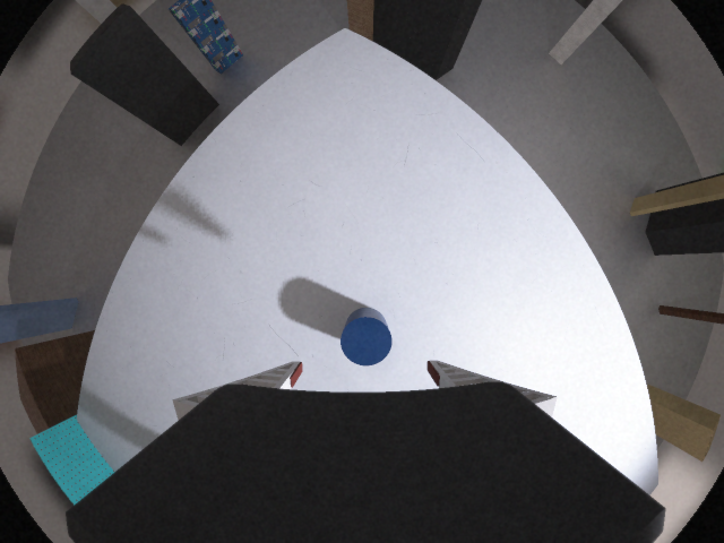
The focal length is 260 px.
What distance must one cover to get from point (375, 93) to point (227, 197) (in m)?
0.216

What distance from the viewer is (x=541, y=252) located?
0.258m

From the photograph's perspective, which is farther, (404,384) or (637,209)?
(637,209)

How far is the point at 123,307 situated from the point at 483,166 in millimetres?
533

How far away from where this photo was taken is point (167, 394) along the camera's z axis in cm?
26.7

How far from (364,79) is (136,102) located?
1216mm

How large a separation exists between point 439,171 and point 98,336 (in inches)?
23.38

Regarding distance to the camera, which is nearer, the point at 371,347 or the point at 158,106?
the point at 371,347

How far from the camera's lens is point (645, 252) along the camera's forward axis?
3.505 feet

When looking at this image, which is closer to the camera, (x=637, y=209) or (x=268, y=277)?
(x=268, y=277)

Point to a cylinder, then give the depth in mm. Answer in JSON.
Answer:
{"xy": [365, 337], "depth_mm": 208}

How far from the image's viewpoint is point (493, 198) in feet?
0.847

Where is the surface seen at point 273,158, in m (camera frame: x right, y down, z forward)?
(-0.102, -0.129, 0.262)

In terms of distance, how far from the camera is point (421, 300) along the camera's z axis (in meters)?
0.260

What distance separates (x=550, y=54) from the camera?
106.0 cm

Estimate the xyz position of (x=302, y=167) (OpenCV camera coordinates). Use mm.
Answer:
(-65, -114, 261)

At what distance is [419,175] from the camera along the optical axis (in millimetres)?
259

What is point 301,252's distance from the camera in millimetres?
262
